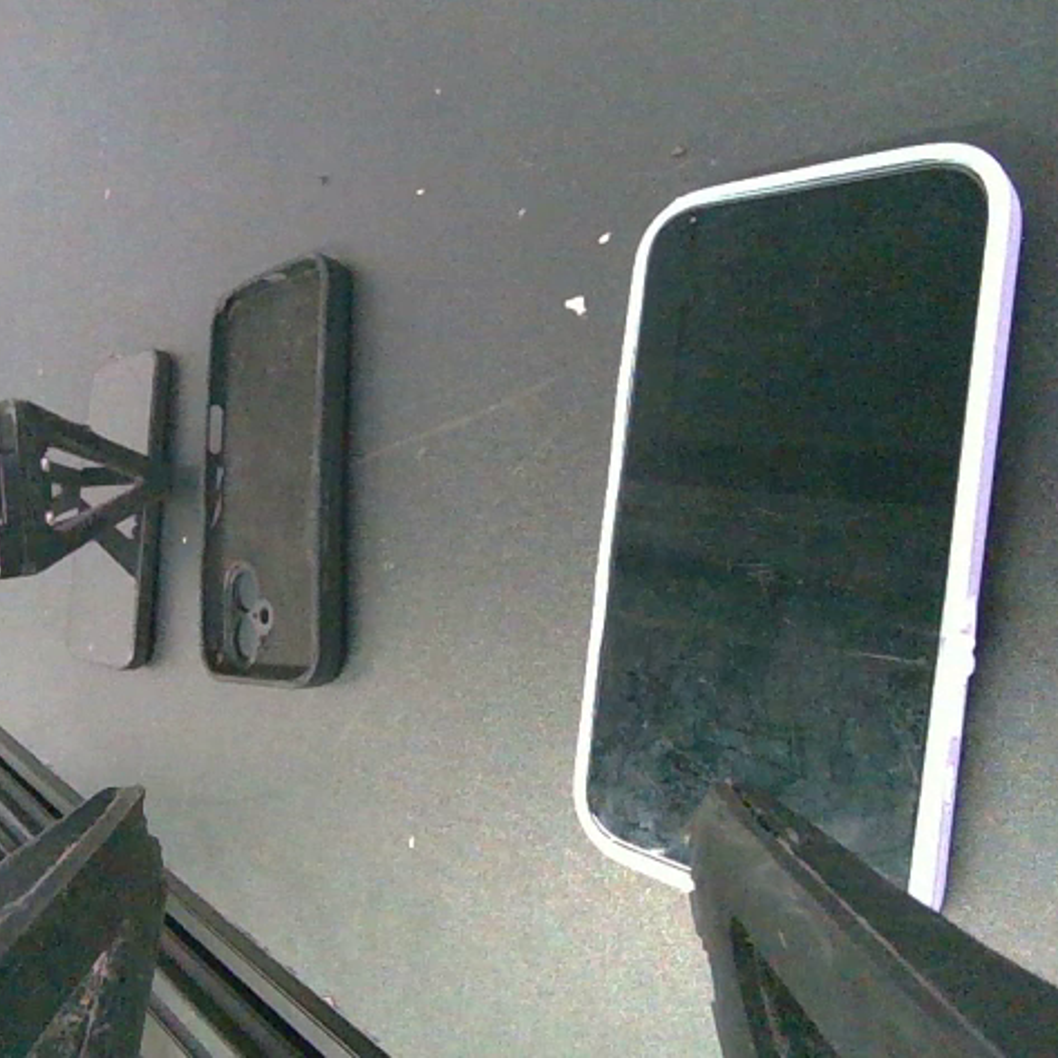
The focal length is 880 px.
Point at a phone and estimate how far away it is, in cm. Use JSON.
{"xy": [786, 611], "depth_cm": 17.3}
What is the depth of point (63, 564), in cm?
47.3
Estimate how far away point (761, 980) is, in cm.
8.0
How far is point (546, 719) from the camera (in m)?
0.228
